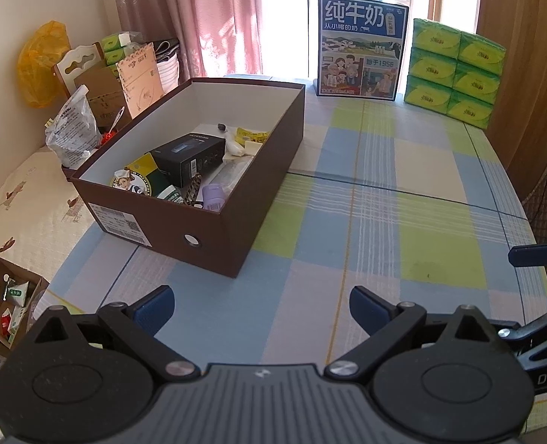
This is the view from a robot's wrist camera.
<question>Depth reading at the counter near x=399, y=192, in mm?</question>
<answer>440</answer>
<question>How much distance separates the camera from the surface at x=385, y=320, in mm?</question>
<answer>101</answer>
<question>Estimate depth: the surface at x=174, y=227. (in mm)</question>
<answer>296</answer>
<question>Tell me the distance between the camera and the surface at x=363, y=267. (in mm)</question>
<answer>346</answer>
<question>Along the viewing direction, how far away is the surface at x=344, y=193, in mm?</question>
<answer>439</answer>
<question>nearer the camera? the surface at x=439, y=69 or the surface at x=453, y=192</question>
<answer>surface at x=453, y=192</answer>
